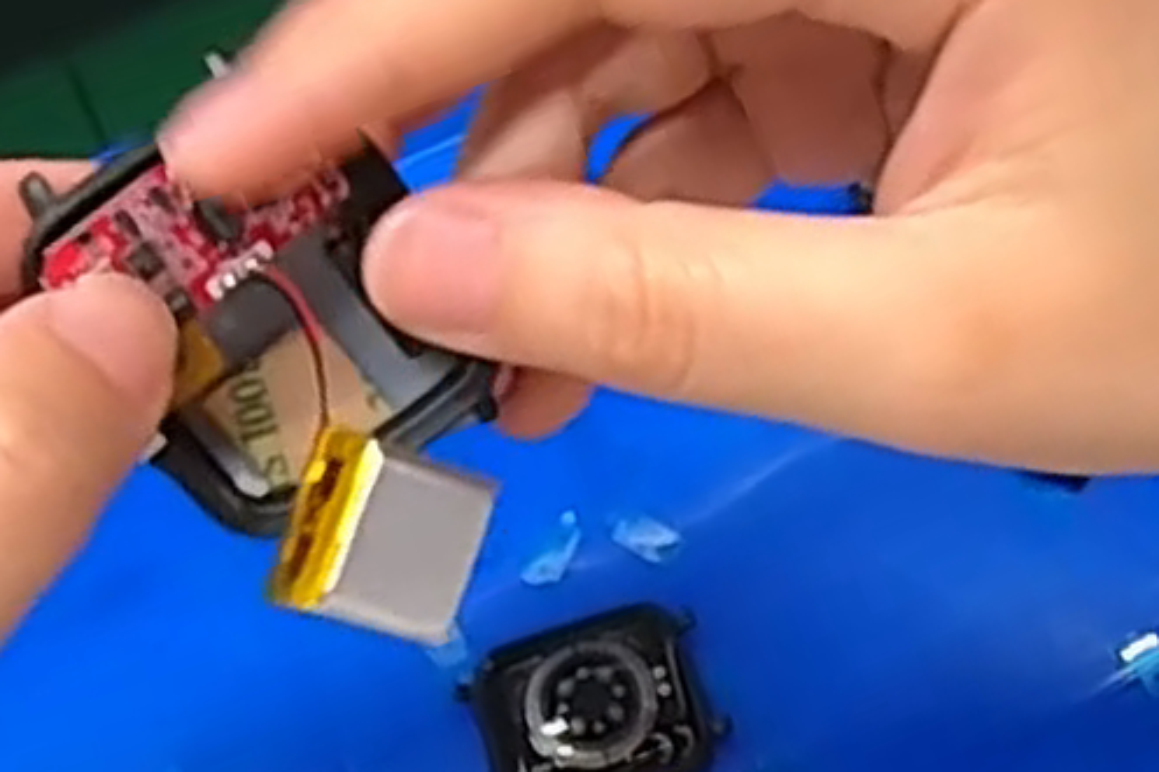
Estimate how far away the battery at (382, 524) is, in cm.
16.7
